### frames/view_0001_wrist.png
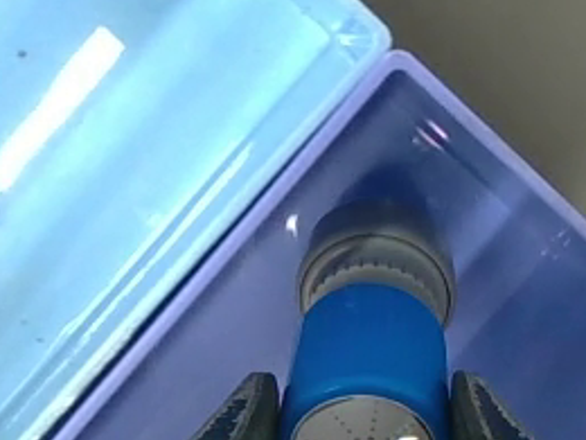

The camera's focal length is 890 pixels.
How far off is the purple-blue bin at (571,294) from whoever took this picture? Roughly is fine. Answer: 19 cm
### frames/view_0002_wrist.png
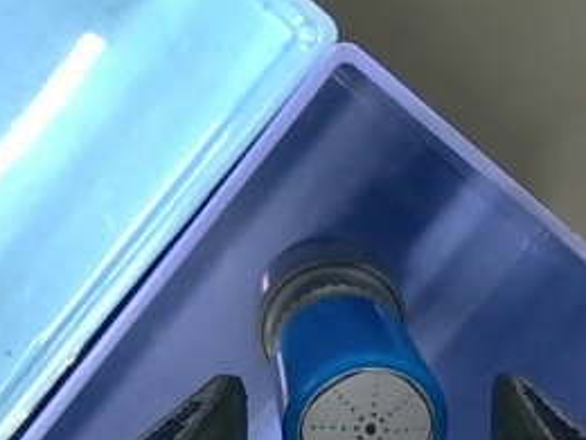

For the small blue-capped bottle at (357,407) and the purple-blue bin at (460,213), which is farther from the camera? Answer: The purple-blue bin
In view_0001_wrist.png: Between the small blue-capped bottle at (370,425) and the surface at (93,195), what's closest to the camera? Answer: The small blue-capped bottle at (370,425)
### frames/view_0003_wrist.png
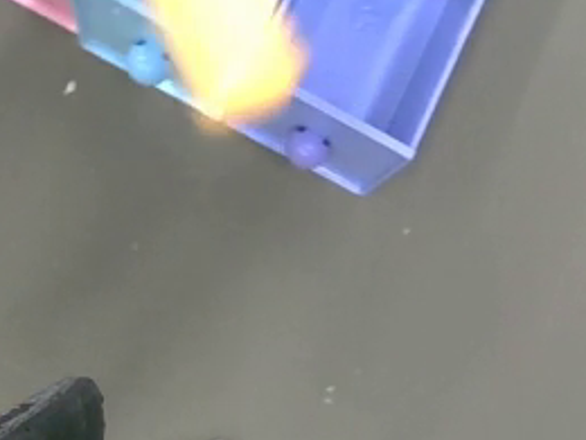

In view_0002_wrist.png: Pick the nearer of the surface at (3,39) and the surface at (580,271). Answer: The surface at (580,271)
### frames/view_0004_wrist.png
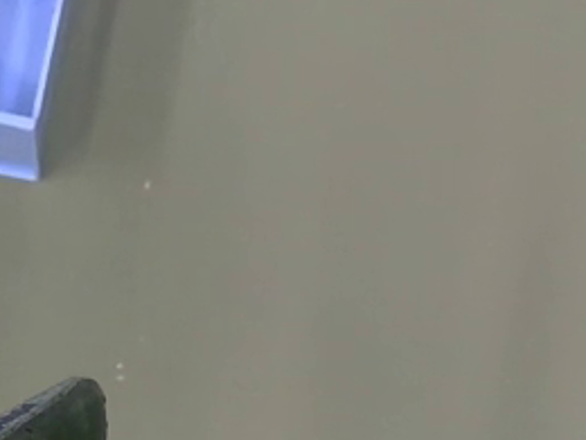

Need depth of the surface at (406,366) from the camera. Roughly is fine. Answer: 42 cm
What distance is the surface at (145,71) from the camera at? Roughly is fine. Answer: 43 cm
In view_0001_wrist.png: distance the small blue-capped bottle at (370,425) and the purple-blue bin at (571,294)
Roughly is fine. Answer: 7 cm
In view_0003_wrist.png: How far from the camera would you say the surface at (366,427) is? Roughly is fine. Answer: 40 cm
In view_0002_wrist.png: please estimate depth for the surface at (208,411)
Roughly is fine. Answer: 12 cm
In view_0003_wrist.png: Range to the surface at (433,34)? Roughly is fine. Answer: 44 cm
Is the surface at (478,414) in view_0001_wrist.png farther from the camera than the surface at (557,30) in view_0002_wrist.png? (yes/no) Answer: No
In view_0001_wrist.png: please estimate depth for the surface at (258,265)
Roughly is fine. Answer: 21 cm
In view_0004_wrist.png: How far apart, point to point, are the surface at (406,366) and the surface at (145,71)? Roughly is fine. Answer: 19 cm
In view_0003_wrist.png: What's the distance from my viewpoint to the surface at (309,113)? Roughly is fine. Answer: 36 cm
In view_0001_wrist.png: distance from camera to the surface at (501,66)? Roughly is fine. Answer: 20 cm
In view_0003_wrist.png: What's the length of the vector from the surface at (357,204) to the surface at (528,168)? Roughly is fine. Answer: 9 cm
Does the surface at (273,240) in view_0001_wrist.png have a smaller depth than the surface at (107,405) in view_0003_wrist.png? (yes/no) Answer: Yes
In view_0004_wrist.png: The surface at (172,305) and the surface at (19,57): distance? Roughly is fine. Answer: 13 cm
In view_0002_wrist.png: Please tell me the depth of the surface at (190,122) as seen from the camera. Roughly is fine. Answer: 19 cm
